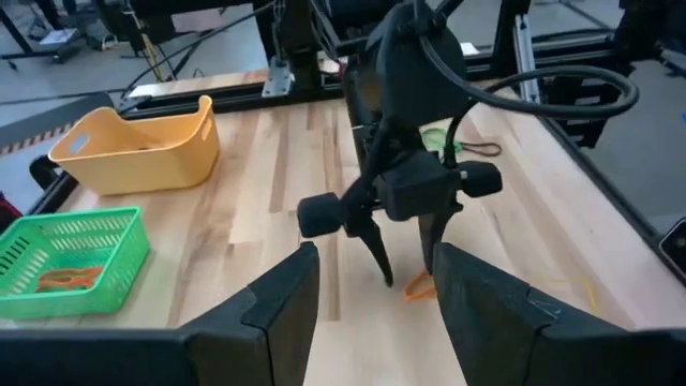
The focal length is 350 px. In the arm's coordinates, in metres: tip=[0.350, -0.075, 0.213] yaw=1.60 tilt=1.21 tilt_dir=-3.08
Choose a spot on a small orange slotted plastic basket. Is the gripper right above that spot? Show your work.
Small orange slotted plastic basket: pixel (122, 156)
Going straight down, the gripper lands: below the image
Error right in the image ≈ -0.310 m
Error up in the image ≈ 0.293 m
Image right, in the arm's axes = (cos(yaw), sin(yaw)) = (cos(1.60), sin(1.60)) = (-0.029, 1.000)
Image up, in the arm's axes = (-sin(yaw), cos(yaw)) = (-1.000, -0.029)
Move = error right * image right + error up * image up = -0.310 * (-0.029, 1.000) + 0.293 * (-1.000, -0.029) = (-0.284, -0.318) m
Target = tip + move = (0.350, -0.075) + (-0.284, -0.318) = (0.066, -0.393) m
Distance to move = sqrt((-0.284)^2 + (-0.318)^2) = 0.426 m
Lined up (within 0.02 m)? 0.426 >= 0.02, so no
